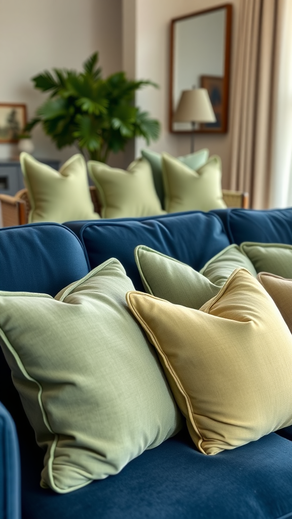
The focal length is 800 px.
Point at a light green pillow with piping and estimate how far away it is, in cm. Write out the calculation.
Pixel: (186, 277)
Edge pixels: (141, 277), (256, 273)
Size in the image = sqrt((256 - 141)^2 + (277 - 273)^2) = 115 px
Real size ≈ 42.4 cm
Distance = focal length * real size / size in the image = 800 * 42.4 / 115 = 295.0 cm
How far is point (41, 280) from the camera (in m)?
2.862
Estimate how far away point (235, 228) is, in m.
3.349
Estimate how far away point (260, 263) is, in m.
3.197
